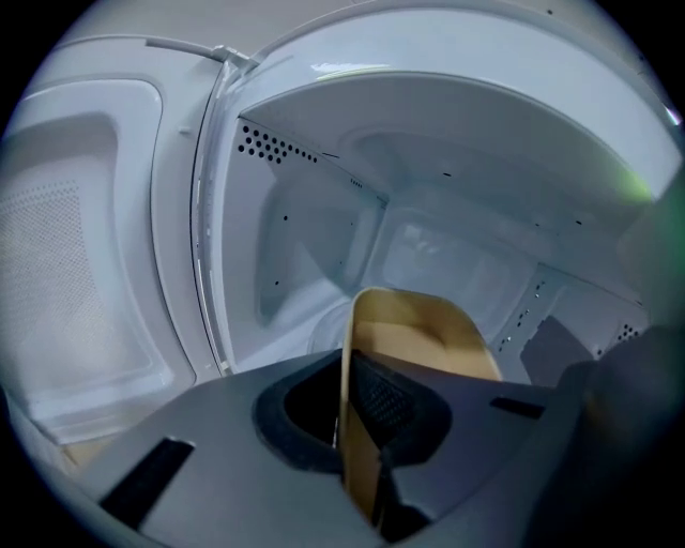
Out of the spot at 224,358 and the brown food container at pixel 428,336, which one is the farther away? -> brown food container at pixel 428,336
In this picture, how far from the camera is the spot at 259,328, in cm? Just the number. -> 12.6
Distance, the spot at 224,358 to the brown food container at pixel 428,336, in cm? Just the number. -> 19.0
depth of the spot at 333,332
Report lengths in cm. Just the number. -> 18.2
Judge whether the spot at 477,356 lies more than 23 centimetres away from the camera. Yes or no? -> No
